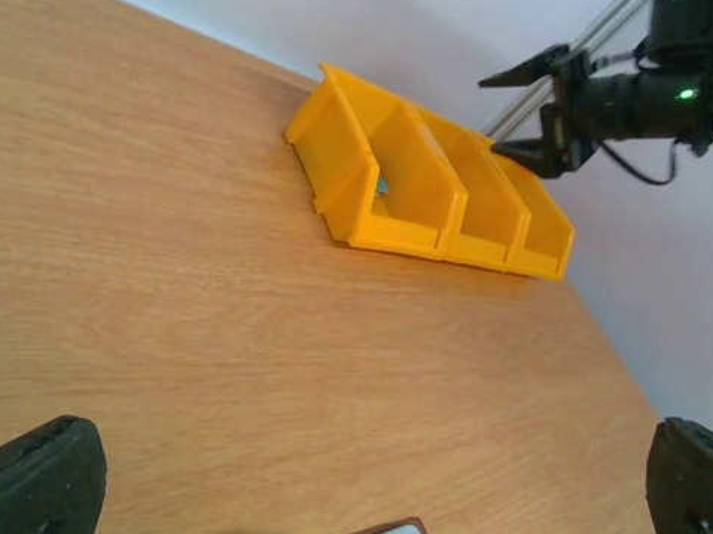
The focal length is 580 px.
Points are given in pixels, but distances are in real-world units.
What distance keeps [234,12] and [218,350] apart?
0.423m

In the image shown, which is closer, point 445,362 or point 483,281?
point 445,362

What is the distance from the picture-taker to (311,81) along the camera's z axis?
69.3 cm

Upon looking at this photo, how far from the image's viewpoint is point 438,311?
0.544m

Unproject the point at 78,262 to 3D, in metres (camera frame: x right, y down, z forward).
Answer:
(-0.157, -0.003, 0.332)

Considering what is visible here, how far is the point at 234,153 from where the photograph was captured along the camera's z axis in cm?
49.5

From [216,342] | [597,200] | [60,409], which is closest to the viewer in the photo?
[60,409]

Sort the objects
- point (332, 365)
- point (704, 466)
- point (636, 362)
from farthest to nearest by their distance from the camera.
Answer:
1. point (636, 362)
2. point (332, 365)
3. point (704, 466)

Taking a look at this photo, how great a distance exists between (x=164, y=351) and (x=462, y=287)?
35.1 centimetres

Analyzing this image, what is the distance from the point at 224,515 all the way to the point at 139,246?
0.170m

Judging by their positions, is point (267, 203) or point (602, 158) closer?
point (267, 203)

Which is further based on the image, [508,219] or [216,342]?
[508,219]

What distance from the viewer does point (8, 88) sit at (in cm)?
38.0

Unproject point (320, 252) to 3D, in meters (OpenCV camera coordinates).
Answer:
(-0.029, -0.013, 0.486)

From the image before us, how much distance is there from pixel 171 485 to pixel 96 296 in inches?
4.40

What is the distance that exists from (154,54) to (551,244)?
1.634 ft

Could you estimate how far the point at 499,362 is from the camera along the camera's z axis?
55.7 centimetres

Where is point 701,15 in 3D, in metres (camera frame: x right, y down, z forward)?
(0.266, -0.193, 0.431)

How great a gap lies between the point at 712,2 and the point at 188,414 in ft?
1.550

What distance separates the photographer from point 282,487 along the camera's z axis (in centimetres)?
32.4

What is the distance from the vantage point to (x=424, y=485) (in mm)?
393

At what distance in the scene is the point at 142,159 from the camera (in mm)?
418

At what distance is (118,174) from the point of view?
0.395 meters
